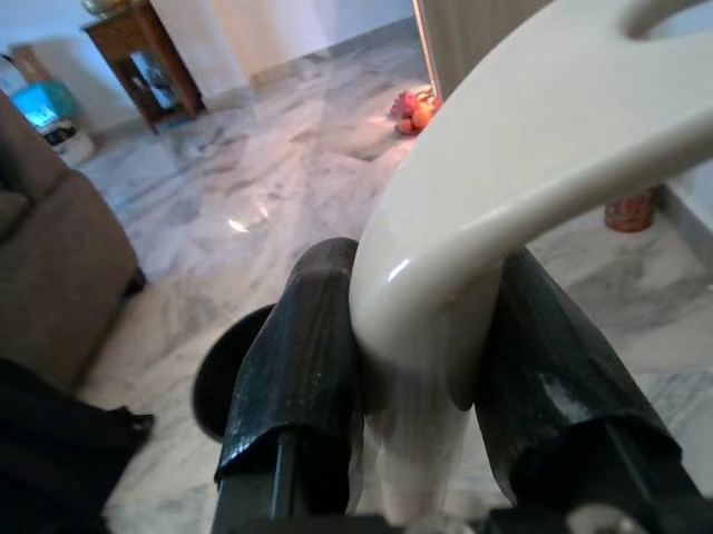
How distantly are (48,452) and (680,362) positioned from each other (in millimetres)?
1222

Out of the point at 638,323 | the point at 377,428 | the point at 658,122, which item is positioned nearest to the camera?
the point at 658,122

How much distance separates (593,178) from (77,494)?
3.743 ft

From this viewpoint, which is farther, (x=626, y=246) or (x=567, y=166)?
(x=626, y=246)

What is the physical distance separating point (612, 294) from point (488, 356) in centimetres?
99.6

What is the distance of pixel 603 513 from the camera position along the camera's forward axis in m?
0.071

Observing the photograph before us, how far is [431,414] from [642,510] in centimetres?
3.3

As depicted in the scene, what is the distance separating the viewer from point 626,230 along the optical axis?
1013 mm

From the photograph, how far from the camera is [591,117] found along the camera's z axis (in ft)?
0.211

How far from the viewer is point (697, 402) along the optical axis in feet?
2.481

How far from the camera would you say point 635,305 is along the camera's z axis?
89.1 cm

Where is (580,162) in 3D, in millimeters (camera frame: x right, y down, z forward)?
(32, -14, 63)

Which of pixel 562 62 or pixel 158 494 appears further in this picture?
pixel 158 494

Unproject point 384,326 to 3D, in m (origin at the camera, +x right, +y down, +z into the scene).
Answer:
(0.004, 0.009, 0.060)

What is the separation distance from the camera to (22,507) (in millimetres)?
849

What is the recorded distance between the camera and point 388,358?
0.064 m

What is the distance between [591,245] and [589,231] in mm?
45

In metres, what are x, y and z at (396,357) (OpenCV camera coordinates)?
(0.006, 0.014, 0.063)

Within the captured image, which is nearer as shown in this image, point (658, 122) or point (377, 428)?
point (658, 122)

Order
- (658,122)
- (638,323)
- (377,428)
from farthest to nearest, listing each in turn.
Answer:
(638,323) → (377,428) → (658,122)

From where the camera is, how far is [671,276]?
908 mm

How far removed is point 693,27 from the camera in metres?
0.063

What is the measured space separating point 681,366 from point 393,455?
926 mm
